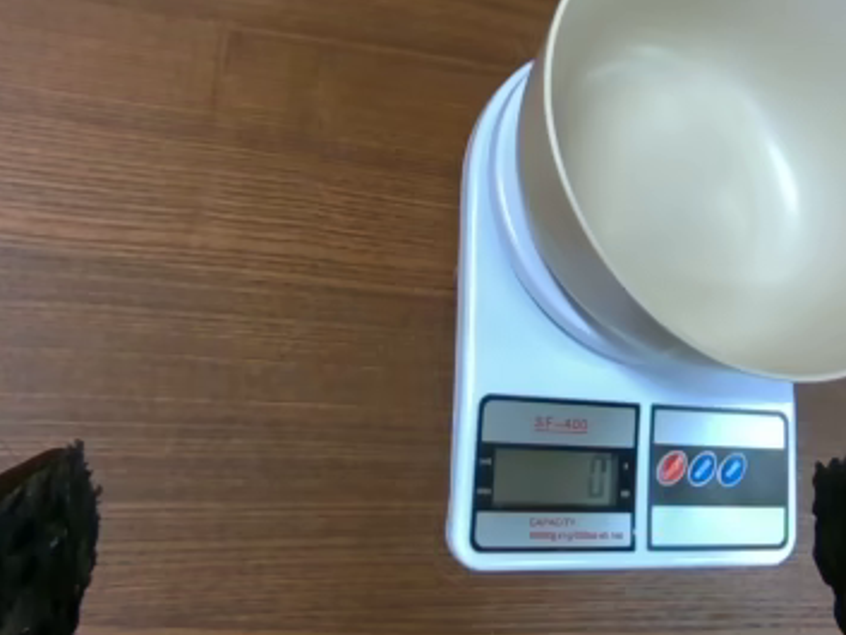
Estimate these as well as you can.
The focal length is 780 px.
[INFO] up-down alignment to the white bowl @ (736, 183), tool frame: down: 5.9 cm
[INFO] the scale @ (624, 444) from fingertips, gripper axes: right: 5.9 cm / down: 13.8 cm / forward: 16.3 cm
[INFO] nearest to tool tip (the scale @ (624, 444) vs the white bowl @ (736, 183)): scale
